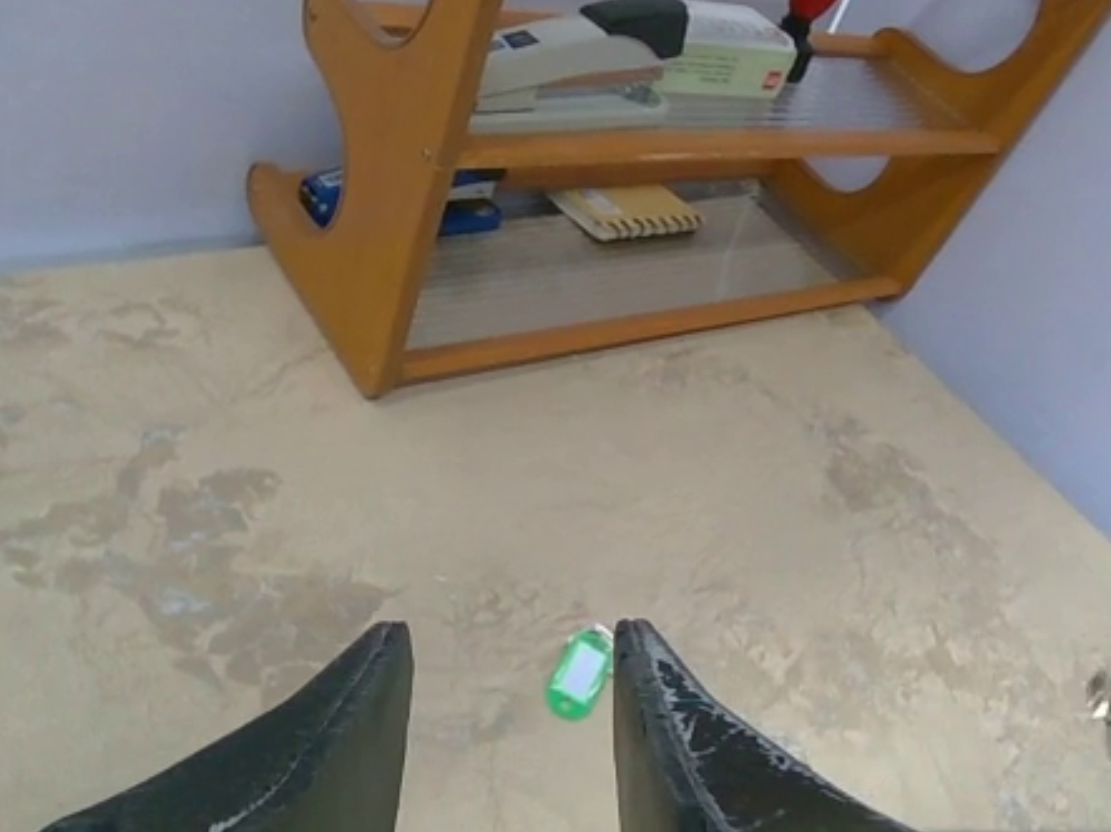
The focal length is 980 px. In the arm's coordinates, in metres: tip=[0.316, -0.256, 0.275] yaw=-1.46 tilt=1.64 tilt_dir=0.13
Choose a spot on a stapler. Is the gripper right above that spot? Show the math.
Stapler: at (571, 69)
Spot straight below the gripper: below the image
Offset right in the image ≈ 0.032 m
Offset up in the image ≈ 0.404 m
Image right, in the arm's axes = (cos(yaw), sin(yaw)) = (cos(-1.46), sin(-1.46)) = (0.111, -0.994)
Image up, in the arm's axes = (-sin(yaw), cos(yaw)) = (0.994, 0.111)
Move = offset right · image right + offset up · image up = 0.032 · (0.111, -0.994) + 0.404 · (0.994, 0.111) = (0.405, 0.013) m
Target = tip + move = (0.316, -0.256) + (0.405, 0.013) = (0.721, -0.243) m
Length of the move = √(0.405² + 0.013²) = 0.405 m
Lined up (within 0.02 m)? 0.405 ≥ 0.02, so no
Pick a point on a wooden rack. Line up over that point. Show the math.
Wooden rack: at (398, 66)
Spot straight below the gripper: below the image
Offset right in the image ≈ -0.049 m
Offset up in the image ≈ 0.361 m
Image right, in the arm's axes = (cos(yaw), sin(yaw)) = (cos(-1.46), sin(-1.46)) = (0.111, -0.994)
Image up, in the arm's axes = (-sin(yaw), cos(yaw)) = (0.994, 0.111)
Move = offset right · image right + offset up · image up = -0.049 · (0.111, -0.994) + 0.361 · (0.994, 0.111) = (0.353, 0.089) m
Target = tip + move = (0.316, -0.256) + (0.353, 0.089) = (0.669, -0.167) m
Length of the move = √(0.353² + 0.089²) = 0.364 m
Lined up before the move (within 0.02 m)? 0.364 ≥ 0.02, so no
